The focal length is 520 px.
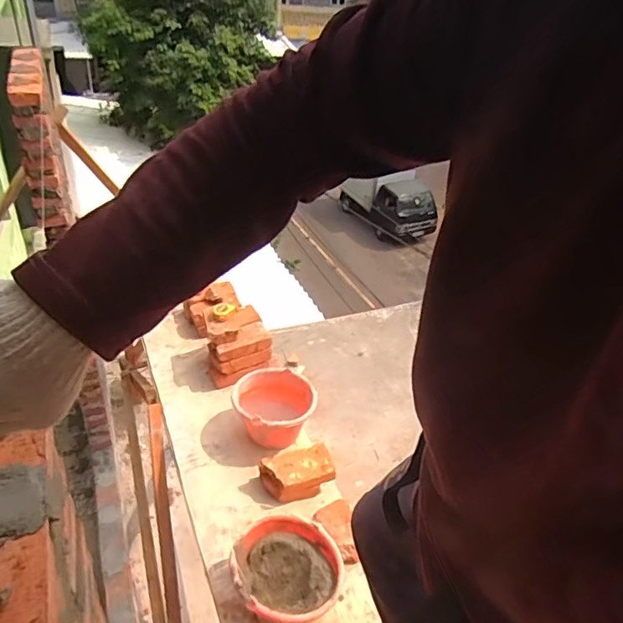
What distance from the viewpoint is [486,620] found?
316 mm

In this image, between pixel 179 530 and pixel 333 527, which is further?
pixel 179 530

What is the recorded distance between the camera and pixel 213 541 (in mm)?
1345

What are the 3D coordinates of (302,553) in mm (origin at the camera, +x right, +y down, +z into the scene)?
(-21, 566, 1218)

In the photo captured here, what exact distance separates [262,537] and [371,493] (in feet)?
1.768

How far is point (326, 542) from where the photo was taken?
3.959ft

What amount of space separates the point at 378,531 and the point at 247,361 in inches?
43.52

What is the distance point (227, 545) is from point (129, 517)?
4.875 ft

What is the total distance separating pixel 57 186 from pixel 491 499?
2080 mm

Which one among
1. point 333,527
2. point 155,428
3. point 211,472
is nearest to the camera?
point 333,527

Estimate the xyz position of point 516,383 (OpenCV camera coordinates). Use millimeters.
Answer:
(97, 34, 247)

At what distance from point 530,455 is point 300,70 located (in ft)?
0.880

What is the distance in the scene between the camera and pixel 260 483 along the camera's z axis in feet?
4.891

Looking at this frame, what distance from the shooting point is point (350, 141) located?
1.162 ft

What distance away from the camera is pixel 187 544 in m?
2.517

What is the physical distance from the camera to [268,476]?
1435 millimetres

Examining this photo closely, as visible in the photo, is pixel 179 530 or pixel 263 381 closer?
pixel 263 381

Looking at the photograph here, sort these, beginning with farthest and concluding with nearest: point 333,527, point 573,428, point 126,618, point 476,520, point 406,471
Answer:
point 126,618 > point 333,527 > point 406,471 > point 476,520 > point 573,428

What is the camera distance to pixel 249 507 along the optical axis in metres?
1.426

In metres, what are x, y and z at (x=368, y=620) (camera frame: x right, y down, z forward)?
(0.131, 0.704, 1.186)

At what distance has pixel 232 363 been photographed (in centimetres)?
175.0

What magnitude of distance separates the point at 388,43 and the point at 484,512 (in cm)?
27.1

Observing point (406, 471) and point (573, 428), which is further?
point (406, 471)
